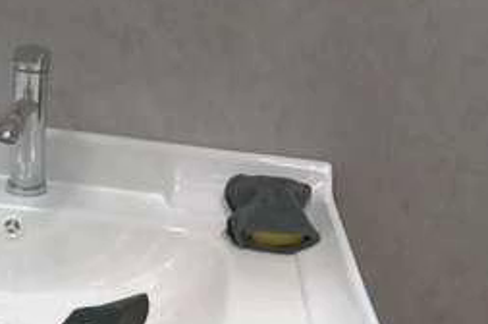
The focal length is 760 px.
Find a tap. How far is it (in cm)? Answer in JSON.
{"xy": [20, 130], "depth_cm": 83.2}
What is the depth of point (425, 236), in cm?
108.5
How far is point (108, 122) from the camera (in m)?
1.002
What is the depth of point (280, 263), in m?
0.842
